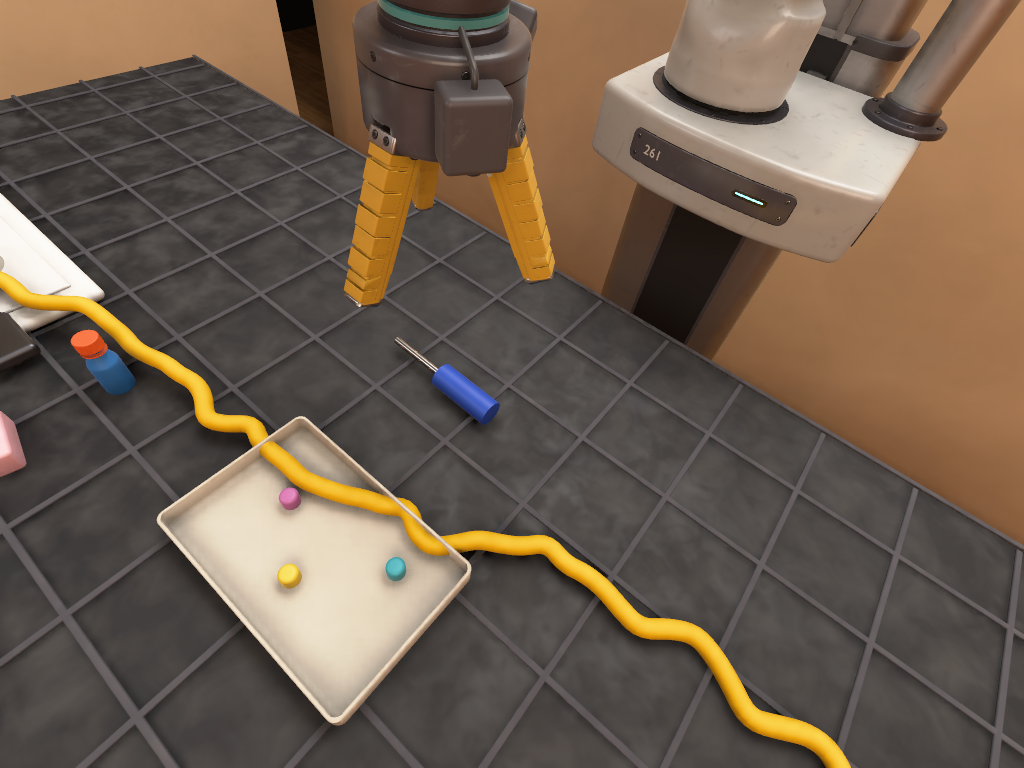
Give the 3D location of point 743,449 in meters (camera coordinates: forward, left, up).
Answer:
(0.546, -0.249, -0.070)

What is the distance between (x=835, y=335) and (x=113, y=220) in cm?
154.3

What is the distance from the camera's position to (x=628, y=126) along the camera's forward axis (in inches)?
21.81

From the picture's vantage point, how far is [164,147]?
2.547 ft

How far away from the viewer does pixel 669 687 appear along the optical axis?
1.300 feet

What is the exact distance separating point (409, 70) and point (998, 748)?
0.618 m

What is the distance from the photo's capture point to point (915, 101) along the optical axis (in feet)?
1.784

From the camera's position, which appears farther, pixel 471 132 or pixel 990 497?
pixel 990 497

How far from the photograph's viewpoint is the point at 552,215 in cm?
172.7

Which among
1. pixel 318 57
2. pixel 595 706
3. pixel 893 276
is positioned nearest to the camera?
pixel 595 706

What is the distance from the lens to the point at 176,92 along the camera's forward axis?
88.5 cm

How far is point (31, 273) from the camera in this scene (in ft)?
1.826

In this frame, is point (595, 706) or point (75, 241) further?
point (75, 241)

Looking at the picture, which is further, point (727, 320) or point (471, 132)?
point (727, 320)

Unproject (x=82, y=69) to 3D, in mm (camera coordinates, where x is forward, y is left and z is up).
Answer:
(1420, 1198, 878)

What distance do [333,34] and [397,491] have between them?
2.073 meters

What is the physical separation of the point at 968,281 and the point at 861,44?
78.7cm

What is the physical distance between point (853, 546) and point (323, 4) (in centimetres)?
227.6

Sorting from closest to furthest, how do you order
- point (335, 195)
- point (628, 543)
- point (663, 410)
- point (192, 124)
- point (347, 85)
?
1. point (628, 543)
2. point (663, 410)
3. point (335, 195)
4. point (192, 124)
5. point (347, 85)

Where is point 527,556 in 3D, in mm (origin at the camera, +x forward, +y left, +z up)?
(448, -14, -152)

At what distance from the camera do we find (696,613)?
1.422ft

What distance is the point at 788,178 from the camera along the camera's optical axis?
0.478m

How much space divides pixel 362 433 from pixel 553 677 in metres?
0.277
